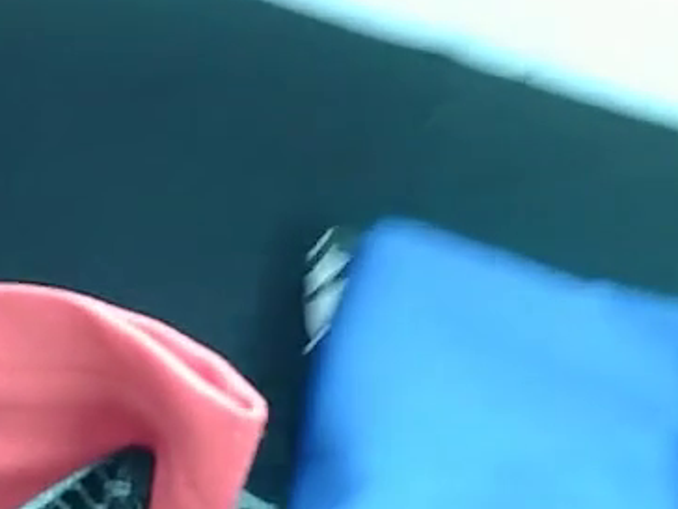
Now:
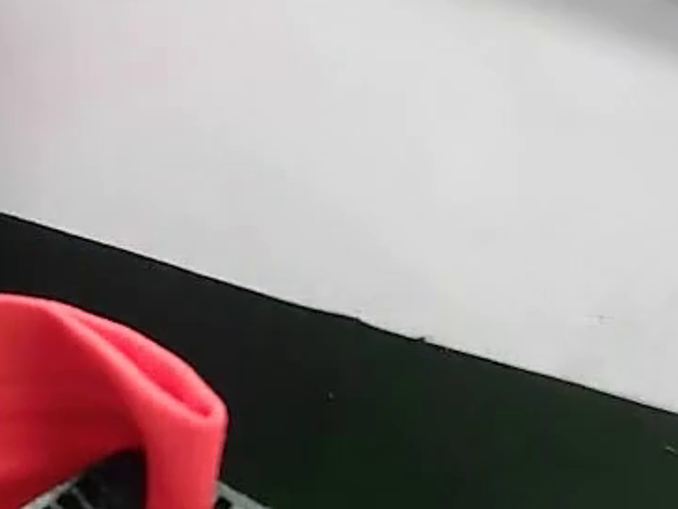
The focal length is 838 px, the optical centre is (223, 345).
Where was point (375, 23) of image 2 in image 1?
out of view
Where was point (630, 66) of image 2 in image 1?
out of view
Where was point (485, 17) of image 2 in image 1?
out of view
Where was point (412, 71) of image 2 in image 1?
out of view
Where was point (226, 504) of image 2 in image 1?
on the gripper
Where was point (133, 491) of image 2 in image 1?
on the gripper
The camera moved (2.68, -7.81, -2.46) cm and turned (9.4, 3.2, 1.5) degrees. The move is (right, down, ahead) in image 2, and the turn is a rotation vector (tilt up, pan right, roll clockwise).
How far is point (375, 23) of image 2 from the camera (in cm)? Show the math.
Same point in image 1: out of view, so can't triangulate
Depth by eye ~ 35.3 cm
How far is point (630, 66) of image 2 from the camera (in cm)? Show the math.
Same point in image 1: out of view, so can't triangulate
Depth by eye ~ 34.8 cm
